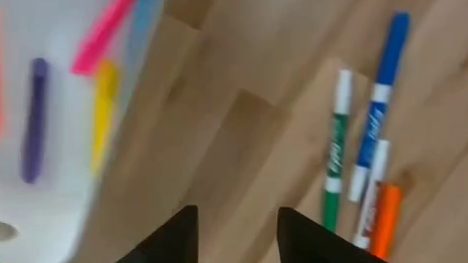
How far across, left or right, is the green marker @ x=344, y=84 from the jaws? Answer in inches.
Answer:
3.2 in right.
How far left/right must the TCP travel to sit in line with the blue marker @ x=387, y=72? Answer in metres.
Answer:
Roughly 0.108 m right.
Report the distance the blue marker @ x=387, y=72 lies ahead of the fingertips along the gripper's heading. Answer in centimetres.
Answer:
Roughly 13.5 cm ahead of the tips.
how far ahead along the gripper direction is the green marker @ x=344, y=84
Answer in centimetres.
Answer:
13.6 cm along the approach axis.
